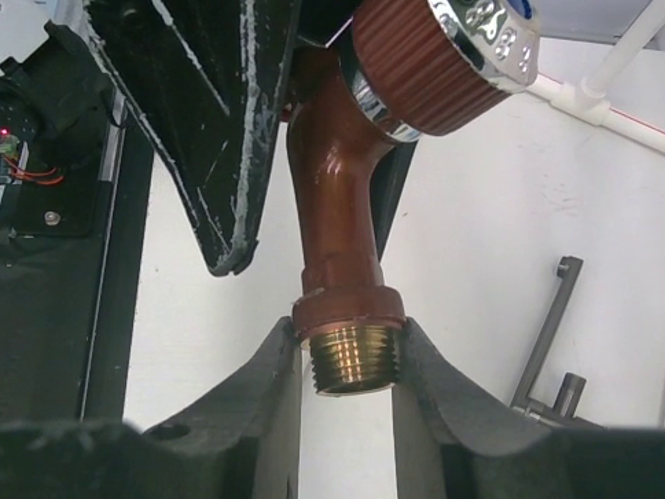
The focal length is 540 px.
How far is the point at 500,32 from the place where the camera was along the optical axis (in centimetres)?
10.4

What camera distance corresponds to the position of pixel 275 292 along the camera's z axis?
539 millimetres

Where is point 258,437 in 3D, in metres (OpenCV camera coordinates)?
(-0.010, 0.025, 0.071)

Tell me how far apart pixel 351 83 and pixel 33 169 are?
51.9 cm

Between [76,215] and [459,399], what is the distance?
528mm

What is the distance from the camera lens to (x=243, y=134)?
121mm

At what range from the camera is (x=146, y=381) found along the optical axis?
1.598 feet

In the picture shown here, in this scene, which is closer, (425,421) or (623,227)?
(425,421)

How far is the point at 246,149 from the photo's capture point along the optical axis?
0.120 m

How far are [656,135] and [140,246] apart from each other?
2.096 ft

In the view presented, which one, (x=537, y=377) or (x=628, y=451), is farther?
(x=537, y=377)

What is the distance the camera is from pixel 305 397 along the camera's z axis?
499 mm

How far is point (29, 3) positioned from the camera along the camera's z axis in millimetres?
424

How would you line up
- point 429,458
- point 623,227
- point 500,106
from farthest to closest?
point 500,106 → point 623,227 → point 429,458

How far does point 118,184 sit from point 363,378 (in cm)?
51.6

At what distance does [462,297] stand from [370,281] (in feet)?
1.507

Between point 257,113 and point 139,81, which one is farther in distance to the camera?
point 139,81

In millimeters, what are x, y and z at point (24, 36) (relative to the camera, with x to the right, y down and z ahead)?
(-234, -162, 420)

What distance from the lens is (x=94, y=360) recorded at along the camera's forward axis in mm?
490

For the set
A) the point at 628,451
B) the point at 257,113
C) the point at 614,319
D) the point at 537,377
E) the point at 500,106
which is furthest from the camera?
the point at 500,106

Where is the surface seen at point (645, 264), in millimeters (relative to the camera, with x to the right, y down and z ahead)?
(370, 18, 615)

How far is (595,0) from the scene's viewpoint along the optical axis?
2.582 ft

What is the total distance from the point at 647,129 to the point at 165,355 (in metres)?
0.640
